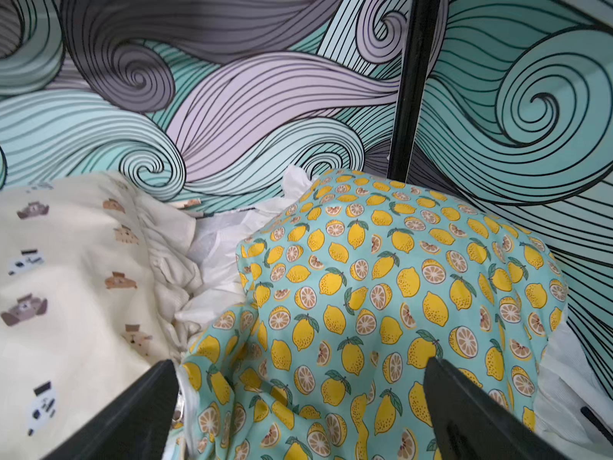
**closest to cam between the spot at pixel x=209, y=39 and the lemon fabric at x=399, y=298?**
The lemon fabric at x=399, y=298.

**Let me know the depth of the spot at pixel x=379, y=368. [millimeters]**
211 millimeters.

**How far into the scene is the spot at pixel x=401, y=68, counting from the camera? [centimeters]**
46.6 centimeters.

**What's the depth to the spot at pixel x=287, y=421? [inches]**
7.9 inches.

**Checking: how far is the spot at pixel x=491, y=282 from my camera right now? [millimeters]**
252 millimeters.

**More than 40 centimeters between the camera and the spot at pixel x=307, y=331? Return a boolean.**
False

